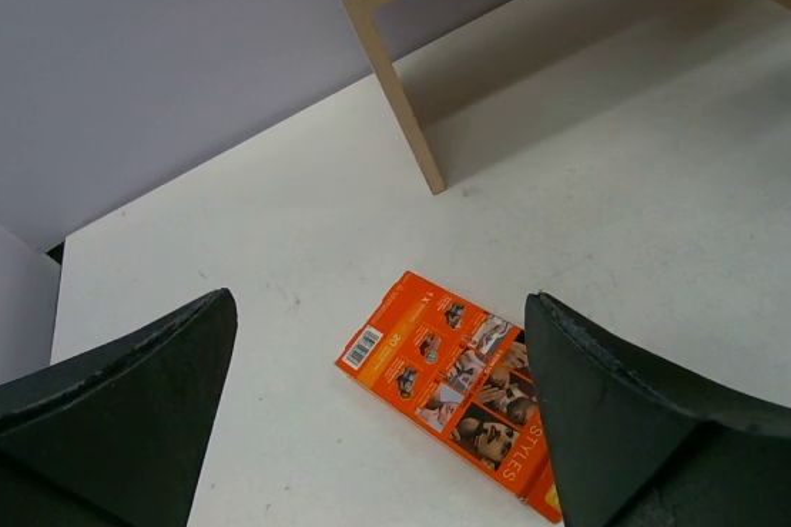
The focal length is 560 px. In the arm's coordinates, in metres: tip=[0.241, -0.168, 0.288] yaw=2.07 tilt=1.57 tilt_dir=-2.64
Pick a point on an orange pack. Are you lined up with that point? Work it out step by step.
Orange pack: pixel (442, 359)
Going straight down, the gripper lands at: (536, 526)
Gap right in the picture ≈ -0.050 m
Gap up in the picture ≈ 0.111 m
Picture right, in the arm's axes = (cos(yaw), sin(yaw)) = (cos(2.07), sin(2.07)) = (-0.479, 0.878)
Picture up, in the arm's axes = (-sin(yaw), cos(yaw)) = (-0.878, -0.479)
Move = gap right × picture right + gap up × picture up = -0.050 × (-0.479, 0.878) + 0.111 × (-0.878, -0.479) = (-0.074, -0.097) m
Goal = tip + move = (0.241, -0.168) + (-0.074, -0.097) = (0.167, -0.265) m
Distance to move = √((-0.074)² + (-0.097)²) = 0.122 m
Lined up (within 0.02 m)? 0.122 ≥ 0.02, so no
